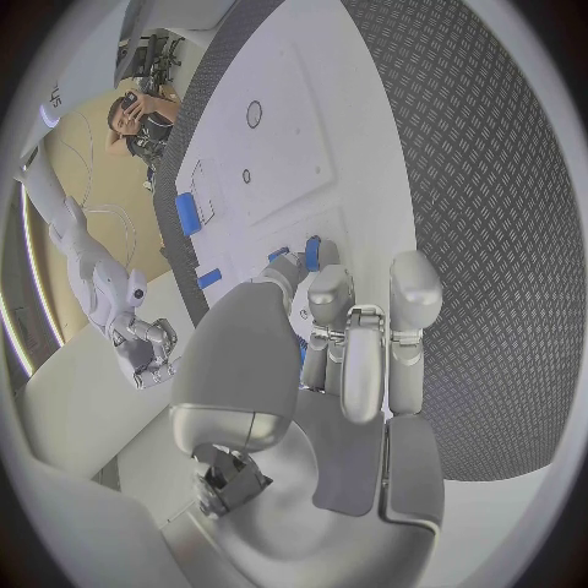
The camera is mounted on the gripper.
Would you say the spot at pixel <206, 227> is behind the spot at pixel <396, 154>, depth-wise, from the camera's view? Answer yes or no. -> yes
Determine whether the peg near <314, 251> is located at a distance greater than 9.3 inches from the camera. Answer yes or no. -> no
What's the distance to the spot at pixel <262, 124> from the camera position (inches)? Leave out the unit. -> 4.9
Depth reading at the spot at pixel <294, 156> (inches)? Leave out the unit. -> 4.8
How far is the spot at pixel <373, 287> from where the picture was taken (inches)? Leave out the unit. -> 5.2
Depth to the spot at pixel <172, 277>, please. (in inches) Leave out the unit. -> 49.2
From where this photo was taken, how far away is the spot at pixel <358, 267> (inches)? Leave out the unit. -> 5.3
